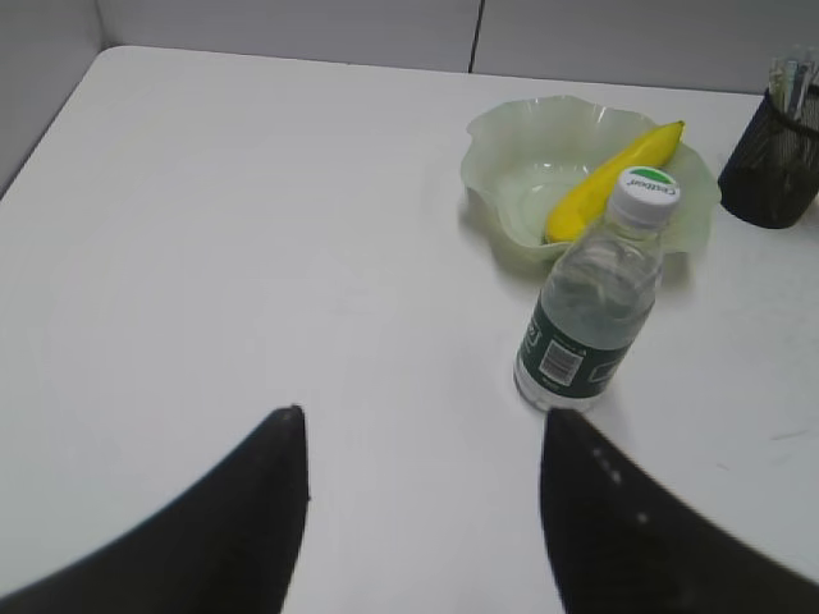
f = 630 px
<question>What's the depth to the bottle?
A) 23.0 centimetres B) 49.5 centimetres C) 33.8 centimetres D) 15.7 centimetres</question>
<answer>C)</answer>
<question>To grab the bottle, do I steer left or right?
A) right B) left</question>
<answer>A)</answer>
